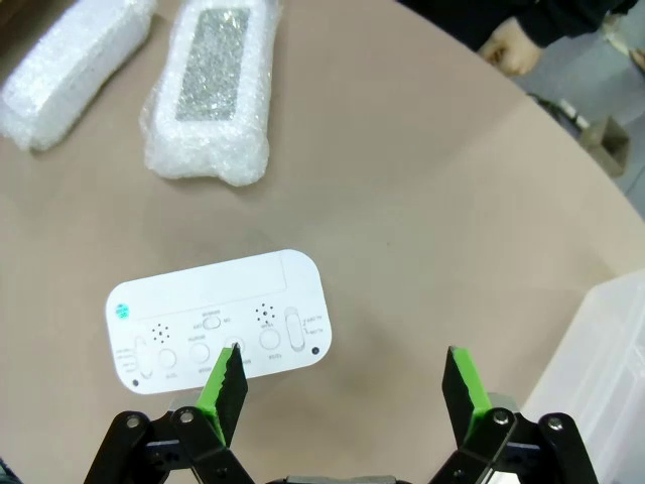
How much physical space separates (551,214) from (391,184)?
157 mm

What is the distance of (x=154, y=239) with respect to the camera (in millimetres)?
249

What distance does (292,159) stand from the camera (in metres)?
0.270

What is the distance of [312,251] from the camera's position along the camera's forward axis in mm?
259

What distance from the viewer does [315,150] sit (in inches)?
10.75

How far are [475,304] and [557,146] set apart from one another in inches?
7.44

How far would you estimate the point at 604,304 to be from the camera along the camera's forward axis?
0.233 m

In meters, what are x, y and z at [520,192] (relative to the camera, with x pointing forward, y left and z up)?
(0.287, -0.173, 0.051)

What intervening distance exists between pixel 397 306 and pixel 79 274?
0.244m

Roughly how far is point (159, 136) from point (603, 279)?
400 mm

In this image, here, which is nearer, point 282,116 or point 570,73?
point 282,116

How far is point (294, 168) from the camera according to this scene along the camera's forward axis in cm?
26.9

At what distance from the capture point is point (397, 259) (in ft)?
0.868

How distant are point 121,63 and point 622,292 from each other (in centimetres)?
46.0

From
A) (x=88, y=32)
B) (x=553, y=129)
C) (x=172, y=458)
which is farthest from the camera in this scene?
(x=553, y=129)

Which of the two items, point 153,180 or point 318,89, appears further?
point 318,89

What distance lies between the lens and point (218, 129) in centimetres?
21.5

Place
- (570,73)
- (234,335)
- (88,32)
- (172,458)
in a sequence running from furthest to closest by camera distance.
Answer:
(570,73), (88,32), (234,335), (172,458)

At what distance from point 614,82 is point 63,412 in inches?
101.88

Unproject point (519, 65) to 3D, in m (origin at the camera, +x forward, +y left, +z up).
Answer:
(0.400, -0.266, 0.250)

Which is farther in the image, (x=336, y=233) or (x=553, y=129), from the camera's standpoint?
(x=553, y=129)

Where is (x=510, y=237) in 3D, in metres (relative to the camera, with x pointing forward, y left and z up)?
(0.278, -0.156, 0.010)

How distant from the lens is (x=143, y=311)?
19.5cm
